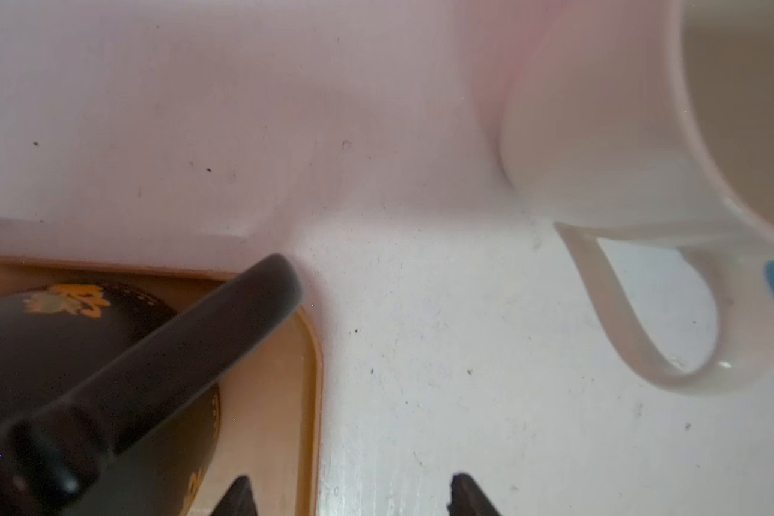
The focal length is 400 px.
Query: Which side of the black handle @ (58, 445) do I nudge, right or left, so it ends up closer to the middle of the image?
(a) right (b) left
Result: (b)
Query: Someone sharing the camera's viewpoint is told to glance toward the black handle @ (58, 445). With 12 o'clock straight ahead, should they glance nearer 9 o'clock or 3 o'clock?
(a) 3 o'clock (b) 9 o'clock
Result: (b)
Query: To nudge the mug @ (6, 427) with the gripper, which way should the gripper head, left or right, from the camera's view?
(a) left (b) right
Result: (a)
